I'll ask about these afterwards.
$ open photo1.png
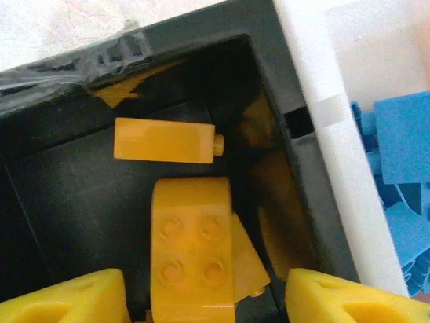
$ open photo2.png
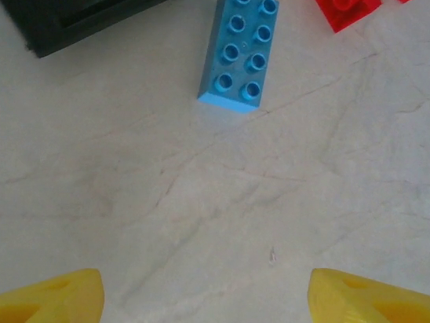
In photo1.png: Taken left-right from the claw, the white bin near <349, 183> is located 3.8 centimeters to the right.
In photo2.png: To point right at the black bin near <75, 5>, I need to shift 5.4 centimeters to the left and 7.7 centimeters up.
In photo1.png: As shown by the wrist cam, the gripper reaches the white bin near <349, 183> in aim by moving up.
